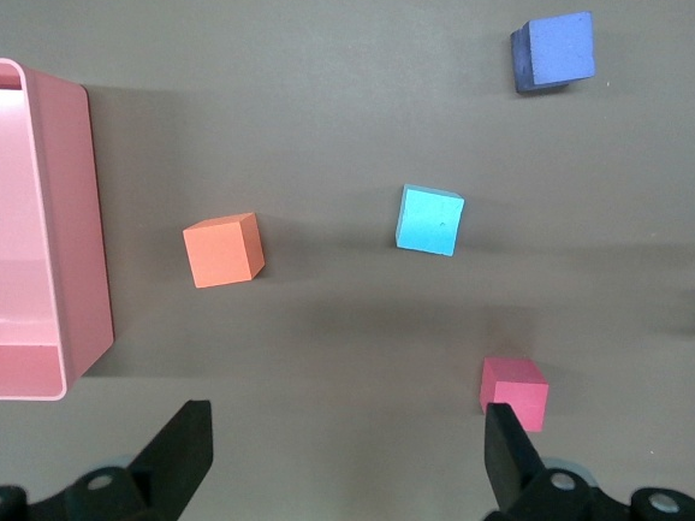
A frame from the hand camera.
What's the sideways direction that gets the gripper clear of the block at <225, 253>? right
Picture-wise, is the pink bin at <65, 292> up or down from the small sky-blue foam cube at <431, 213>? down
are the fingers sitting to the right of the pink bin at <65, 292>? Yep.
